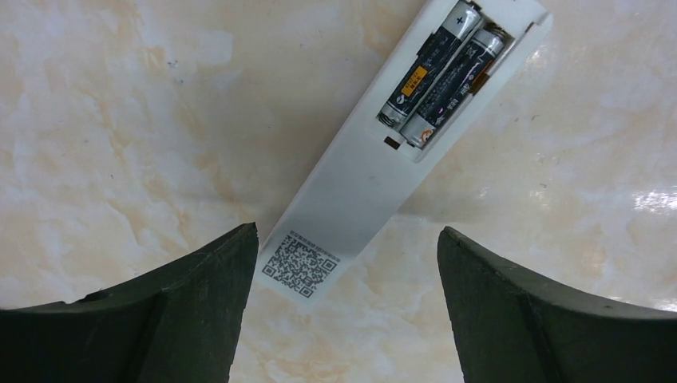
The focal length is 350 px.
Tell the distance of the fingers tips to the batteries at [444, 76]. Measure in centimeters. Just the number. 7.5
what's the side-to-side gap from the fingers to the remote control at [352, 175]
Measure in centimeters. 0.3 right
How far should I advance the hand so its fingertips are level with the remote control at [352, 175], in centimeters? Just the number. 1.0
